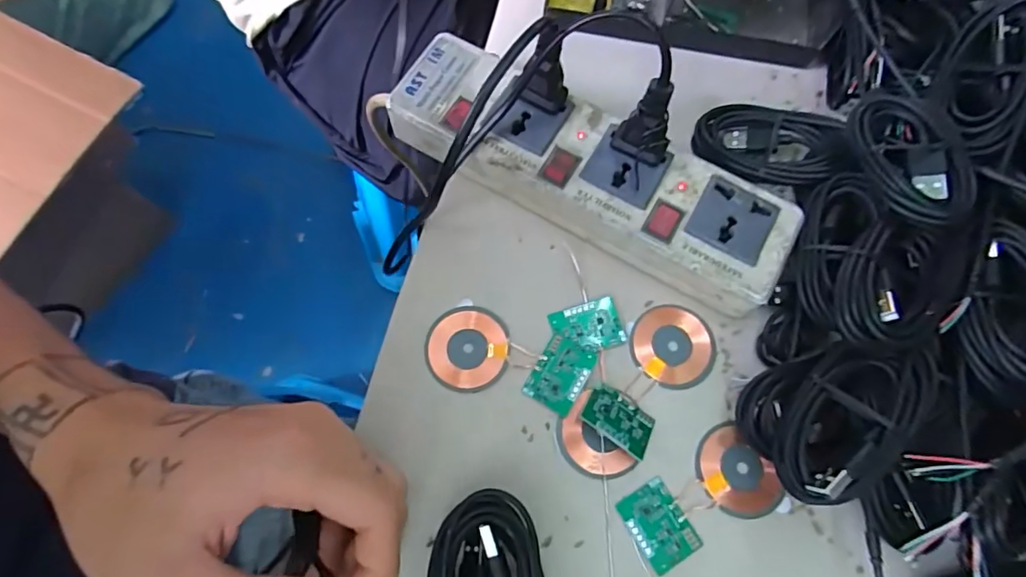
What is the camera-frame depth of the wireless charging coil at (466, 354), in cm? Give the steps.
Edges: (466, 305), (466, 392)
Physical size parallel to the image plane ≈ 4.2 cm
Apparent size = 392 - 305 = 87 px
Focal length ≈ 530 px
Distance = focal length · physical size / apparent size = 530 · 4.2 / 87 = 25.6 cm
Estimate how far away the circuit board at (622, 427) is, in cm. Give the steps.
Edges: (588, 396), (649, 440)
Physical size parallel to the image plane ≈ 3.4 cm
Apparent size = √((649 - 588)² + (440 - 396)²) = 75 px
Distance = focal length · physical size / apparent size = 530 · 3.4 / 75 = 24.0 cm
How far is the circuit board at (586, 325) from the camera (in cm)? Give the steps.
Edges: (552, 331), (617, 310)
Physical size parallel to the image plane ≈ 3.4 cm
Apparent size = √((617 - 552)² + (331 - 310)²) = 68 px
Distance = focal length · physical size / apparent size = 530 · 3.4 / 68 = 26.5 cm
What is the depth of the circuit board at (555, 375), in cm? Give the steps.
Edges: (579, 342), (542, 405)
Physical size parallel to the image plane ≈ 3.5 cm
Apparent size = √((579 - 542)² + (405 - 342)²) = 73 px
Distance = focal length · physical size / apparent size = 530 · 3.5 / 73 = 25.4 cm
